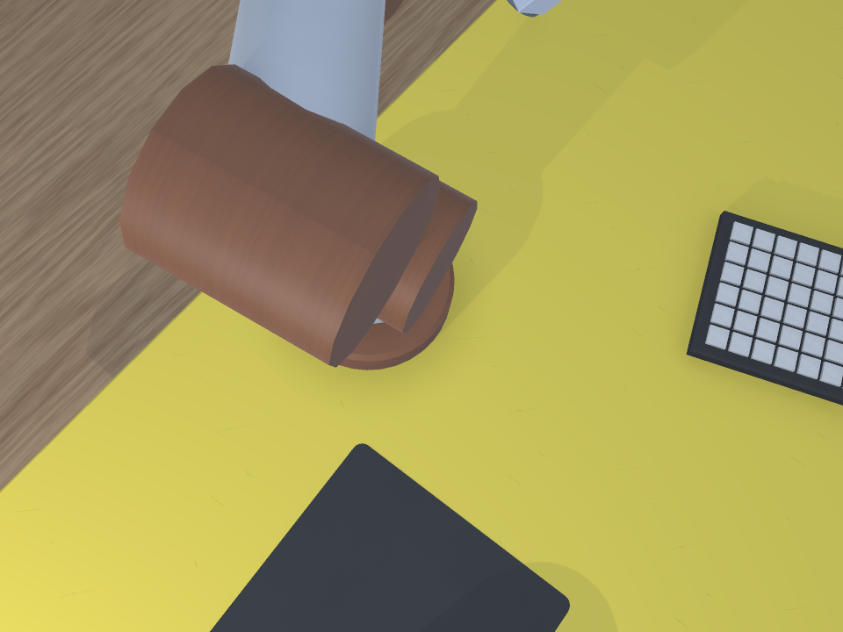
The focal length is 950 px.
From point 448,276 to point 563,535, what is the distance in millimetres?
217

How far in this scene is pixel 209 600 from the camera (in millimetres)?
689

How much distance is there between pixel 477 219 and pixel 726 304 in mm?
215

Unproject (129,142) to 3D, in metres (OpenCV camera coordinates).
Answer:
(-0.507, -0.301, 1.643)

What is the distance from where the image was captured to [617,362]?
76.3 centimetres

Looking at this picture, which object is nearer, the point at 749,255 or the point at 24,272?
the point at 749,255

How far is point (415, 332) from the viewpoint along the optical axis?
724 millimetres

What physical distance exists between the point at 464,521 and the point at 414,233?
327 millimetres

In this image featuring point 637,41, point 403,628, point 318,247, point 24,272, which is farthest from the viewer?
point 24,272

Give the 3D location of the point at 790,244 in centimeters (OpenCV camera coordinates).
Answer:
(30.7, -5.9, 78.6)

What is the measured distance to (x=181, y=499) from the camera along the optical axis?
70.9cm

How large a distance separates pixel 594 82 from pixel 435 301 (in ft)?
0.870

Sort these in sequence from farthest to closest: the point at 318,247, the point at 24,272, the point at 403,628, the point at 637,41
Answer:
the point at 24,272
the point at 637,41
the point at 403,628
the point at 318,247

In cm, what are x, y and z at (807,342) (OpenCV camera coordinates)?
(31.0, 2.2, 76.0)

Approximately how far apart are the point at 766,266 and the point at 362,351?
341mm

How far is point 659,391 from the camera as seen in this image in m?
0.758

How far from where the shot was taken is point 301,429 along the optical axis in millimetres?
731

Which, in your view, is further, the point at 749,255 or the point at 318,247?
the point at 749,255

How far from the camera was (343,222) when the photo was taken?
0.395 metres

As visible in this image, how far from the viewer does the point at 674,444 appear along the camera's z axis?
2.446 feet

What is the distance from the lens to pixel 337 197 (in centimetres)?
39.9

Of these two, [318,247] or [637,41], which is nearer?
[318,247]

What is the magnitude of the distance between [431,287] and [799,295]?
0.326 m
